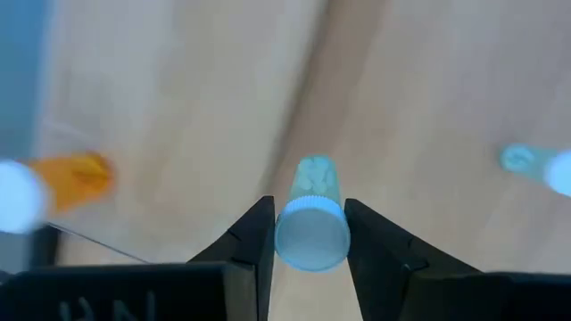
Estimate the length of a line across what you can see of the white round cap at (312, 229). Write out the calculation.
Real span ≈ 2.5 cm
Edge pixels: (312, 195), (312, 271)
Apparent span = 271 - 195 = 76 px
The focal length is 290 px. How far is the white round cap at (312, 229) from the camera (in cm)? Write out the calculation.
Distance from the camera = focal length × real span / apparent span = 290 × 2.5 / 76 = 9.5 cm
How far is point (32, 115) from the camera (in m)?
0.28
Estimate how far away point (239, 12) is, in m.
0.20
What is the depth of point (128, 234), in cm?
25.0
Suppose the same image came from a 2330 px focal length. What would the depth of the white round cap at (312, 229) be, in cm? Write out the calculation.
Distance from the camera = focal length × real span / apparent span = 2330 × 2.5 / 76 = 76.6 cm
